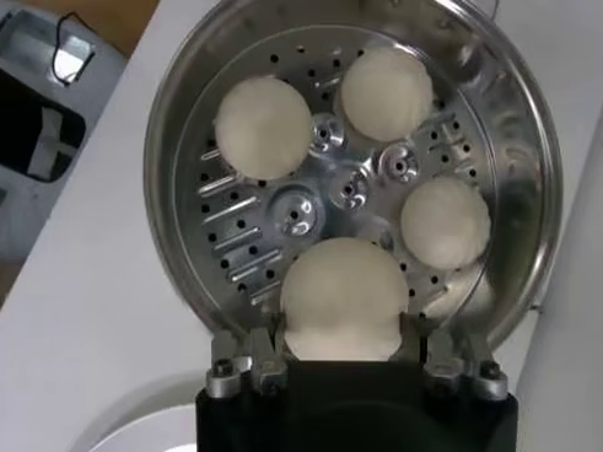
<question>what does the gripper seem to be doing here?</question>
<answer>It seems to be picking up or placing a bun in a metal steamer.</answer>
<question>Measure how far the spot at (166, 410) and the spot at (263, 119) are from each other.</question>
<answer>31.1 cm.</answer>
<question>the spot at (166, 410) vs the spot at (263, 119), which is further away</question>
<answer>The spot at (166, 410).</answer>
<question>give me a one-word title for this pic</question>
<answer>Steamer</answer>
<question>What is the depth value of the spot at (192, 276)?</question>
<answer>29.2 cm.</answer>
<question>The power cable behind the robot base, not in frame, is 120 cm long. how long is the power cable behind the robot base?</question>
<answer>120 cm</answer>
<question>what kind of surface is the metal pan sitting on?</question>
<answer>a white tabletop</answer>
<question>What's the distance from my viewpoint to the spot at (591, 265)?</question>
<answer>48.9 cm.</answer>
